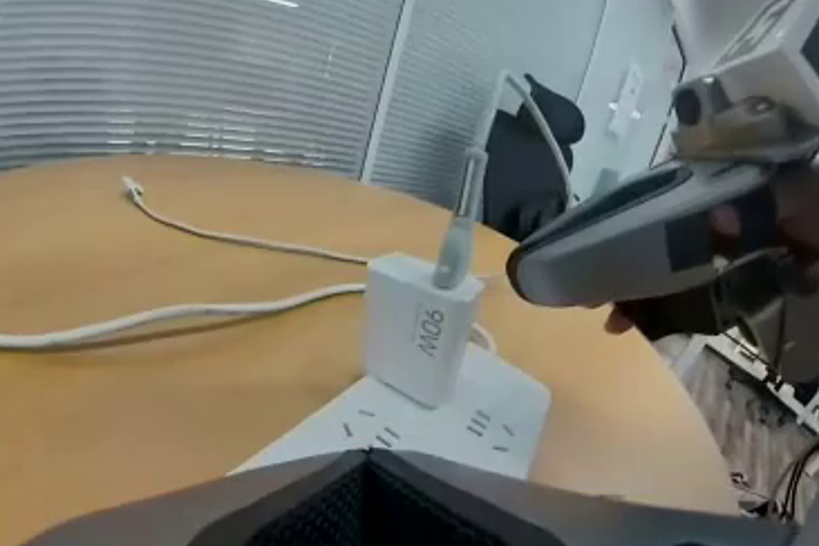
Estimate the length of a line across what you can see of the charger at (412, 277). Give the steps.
Actual size ≈ 4.8 cm
Edges: (368, 276), (480, 280)
Size in pixels = √((480 − 368)² + (280 − 276)²) = 112 px
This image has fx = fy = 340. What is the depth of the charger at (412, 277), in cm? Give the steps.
Depth = focal length × actual size ÷ size in pixels = 340 × 4.8 ÷ 112 = 14.6 cm
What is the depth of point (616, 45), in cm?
128.2
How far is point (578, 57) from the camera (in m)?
1.177
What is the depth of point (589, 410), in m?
0.217
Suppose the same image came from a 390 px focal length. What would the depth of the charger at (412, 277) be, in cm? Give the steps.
Depth = focal length × actual size ÷ size in pixels = 390 × 4.8 ÷ 112 = 16.7 cm
